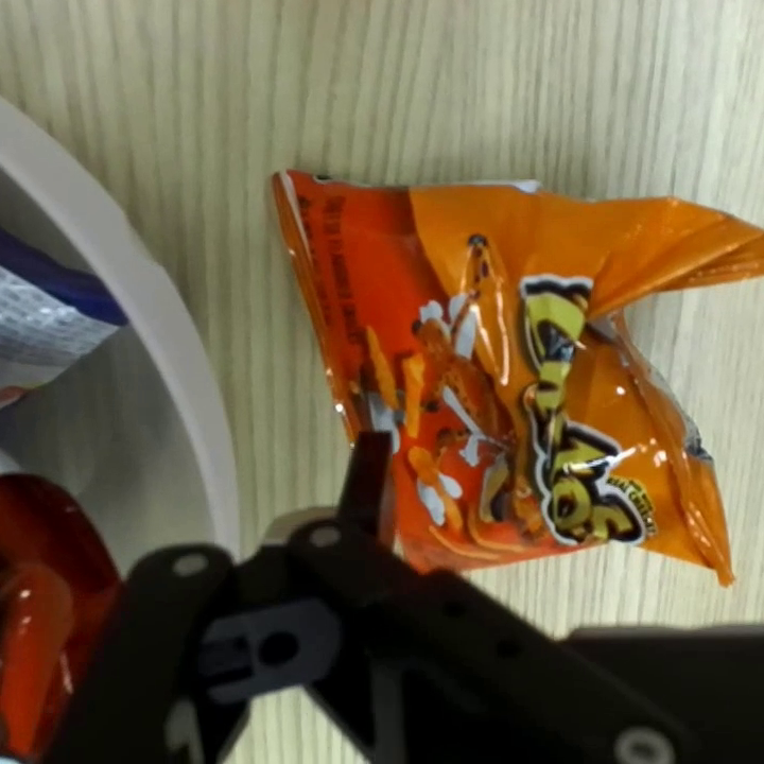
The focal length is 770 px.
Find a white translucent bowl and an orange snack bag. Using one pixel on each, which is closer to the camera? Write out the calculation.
White translucent bowl: pixel (120, 431), depth ≈ 21.7 cm
Orange snack bag: pixel (469, 282), depth ≈ 16.3 cm
Depths: 16.3 < 21.7
Closer: orange snack bag
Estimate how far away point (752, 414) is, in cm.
22.8
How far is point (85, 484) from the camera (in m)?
0.22
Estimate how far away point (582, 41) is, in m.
0.19
